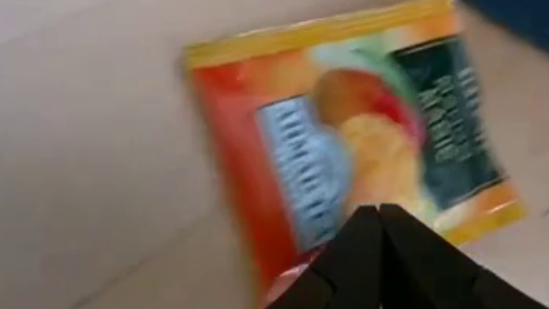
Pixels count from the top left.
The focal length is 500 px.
1. distance from camera to point [199, 0]?
about 4.6 in
2. Hey, which is nearer the camera, point [540, 99] or point [285, 239]?
point [285, 239]
3. Quick one: depth of point [359, 275]?
about 2.8 in
4. How much distance separates the camera from point [36, 291]?
about 3.8 in
5. Point [59, 45] and point [199, 0]: distance?
about 1.3 in
6. Report the depth value at point [59, 45].
about 4.1 in
7. Distance of point [162, 114] from the lens?
about 4.3 in
